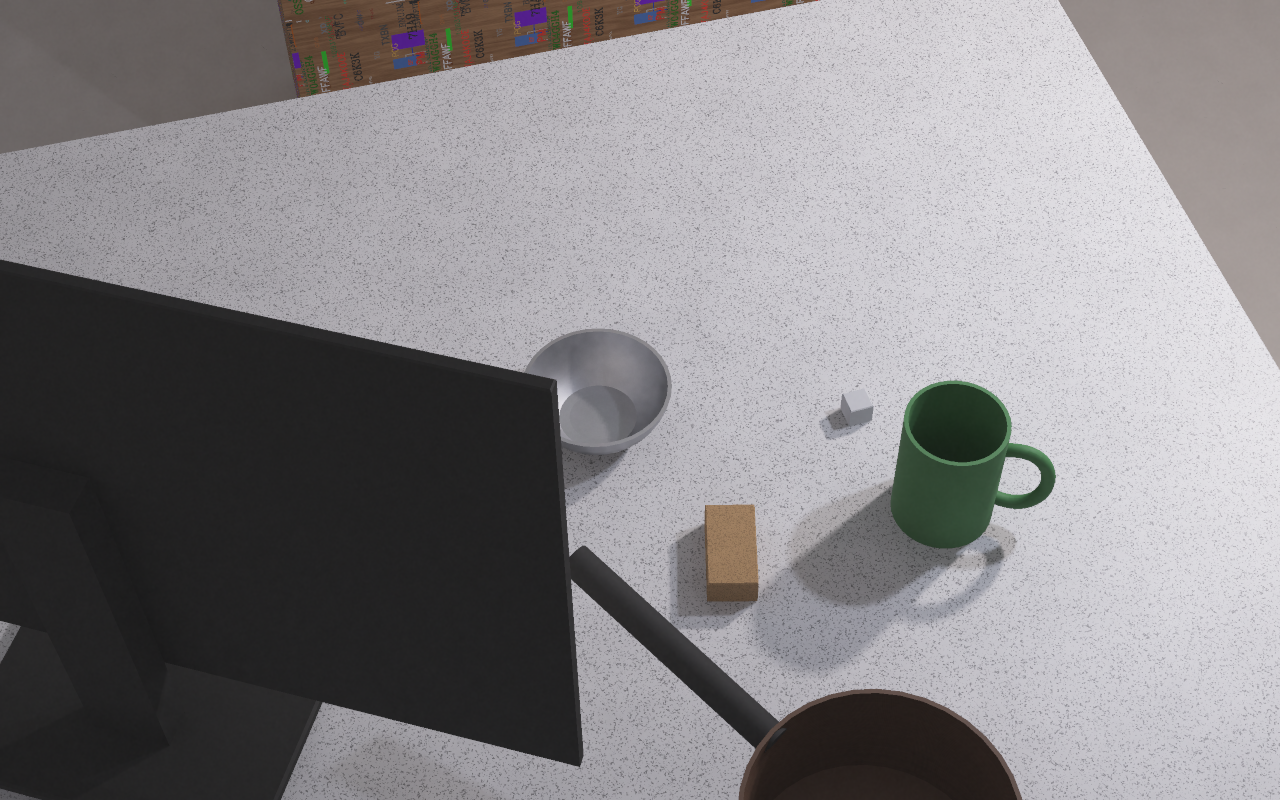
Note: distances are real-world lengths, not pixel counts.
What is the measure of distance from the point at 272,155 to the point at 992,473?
2.211 feet

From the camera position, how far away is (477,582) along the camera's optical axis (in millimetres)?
1046

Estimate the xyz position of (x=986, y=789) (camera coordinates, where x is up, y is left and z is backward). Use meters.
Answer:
(-0.241, -0.214, -1.198)

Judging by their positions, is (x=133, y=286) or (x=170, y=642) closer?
(x=170, y=642)

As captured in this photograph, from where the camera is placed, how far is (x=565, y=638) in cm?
106.7

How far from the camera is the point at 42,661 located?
1310 millimetres

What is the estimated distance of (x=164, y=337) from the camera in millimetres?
944

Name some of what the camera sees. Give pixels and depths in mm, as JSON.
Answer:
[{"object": "block", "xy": [856, 407], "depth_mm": 1425}, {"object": "box", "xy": [731, 553], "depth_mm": 1341}]

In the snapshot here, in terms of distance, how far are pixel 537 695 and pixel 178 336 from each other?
322 millimetres

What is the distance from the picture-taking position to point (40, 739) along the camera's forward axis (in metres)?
1.274

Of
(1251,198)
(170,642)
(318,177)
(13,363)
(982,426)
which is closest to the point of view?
(13,363)

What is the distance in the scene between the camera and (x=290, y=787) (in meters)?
1.262

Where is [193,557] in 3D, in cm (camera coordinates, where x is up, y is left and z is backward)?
(-9.1, 25.7, -111.4)

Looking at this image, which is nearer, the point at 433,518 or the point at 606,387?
the point at 433,518

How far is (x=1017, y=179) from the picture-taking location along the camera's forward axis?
5.215ft

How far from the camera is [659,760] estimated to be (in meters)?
1.271

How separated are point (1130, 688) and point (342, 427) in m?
0.612

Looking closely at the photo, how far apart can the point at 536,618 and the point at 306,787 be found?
0.956ft
